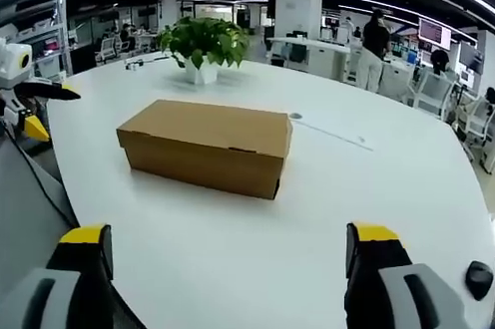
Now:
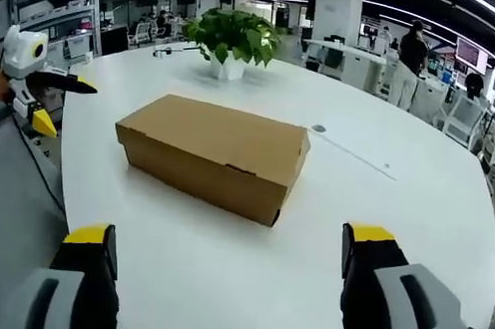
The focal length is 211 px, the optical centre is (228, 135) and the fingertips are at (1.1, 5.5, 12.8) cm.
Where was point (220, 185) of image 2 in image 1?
[221, 169]
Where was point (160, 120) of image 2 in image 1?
[157, 121]
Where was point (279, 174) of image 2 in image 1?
[275, 149]
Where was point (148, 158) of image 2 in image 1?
[150, 157]
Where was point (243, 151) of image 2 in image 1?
[238, 136]
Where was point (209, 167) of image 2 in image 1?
[210, 155]
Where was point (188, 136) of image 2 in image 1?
[188, 131]
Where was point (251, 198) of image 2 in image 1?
[252, 176]
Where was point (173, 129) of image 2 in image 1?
[173, 127]
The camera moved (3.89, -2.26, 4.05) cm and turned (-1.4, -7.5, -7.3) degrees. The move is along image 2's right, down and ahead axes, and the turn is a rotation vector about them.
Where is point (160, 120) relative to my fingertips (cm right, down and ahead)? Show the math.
Same point in image 1: (157, 121)
Lens distortion: small
Without the rotation = (157, 121) rotated by (1.4, 7.5, 7.3) degrees = (189, 109)
Parallax in x = 189 − 160 = 29 px
Pixels from centre = 189 − 228 = -39 px
Depth = (focal length × move right − pixels from centre × move ahead) ÷ parallax = (211 × 3.89 − (-39) × 4.05) ÷ 29 = (820.79 − (-157.95)) ÷ 29 = 978.74 ÷ 29 = 33.7 cm
Right of the camera ≈ -11.4 cm
Down from the camera ≈ -2.5 cm
Offset = (right, down, depth) − fingertips = (-11.4, -2.5, 33.7) − (1.1, 5.5, 12.8) = (-12.5, -8.0, 20.9) cm
Between the fingers? no
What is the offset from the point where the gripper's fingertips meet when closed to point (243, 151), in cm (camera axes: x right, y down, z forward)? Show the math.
Same point in image 1: (238, 136)
Lens distortion: small
Without the rotation = (238, 136) rotated by (1.4, 7.5, 7.3) degrees = (266, 134)
Parallax in x = 266 − 243 = 23 px
Pixels from centre = 266 − 228 = 38 px
Depth = (focal length × move right − pixels from centre × move ahead) ÷ parallax = (211 × 3.89 − 38 × 4.05) ÷ 23 = (820.79 − 153.9) ÷ 23 = 666.89 ÷ 23 = 29.0 cm
Right of the camera = (x − centre x) × depth ÷ focal length = (243 − 228) × 29.0 ÷ 211 = 2.1 cm
Down from the camera = (y − centre y) × depth ÷ focal length = (151 − 135) × 29.0 ÷ 211 = 2.2 cm
Offset = (right, down, depth) − fingertips = (2.1, 2.2, 29.0) − (1.1, 5.5, 12.8) = (1.0, -3.3, 16.2) cm
Between the fingers? no
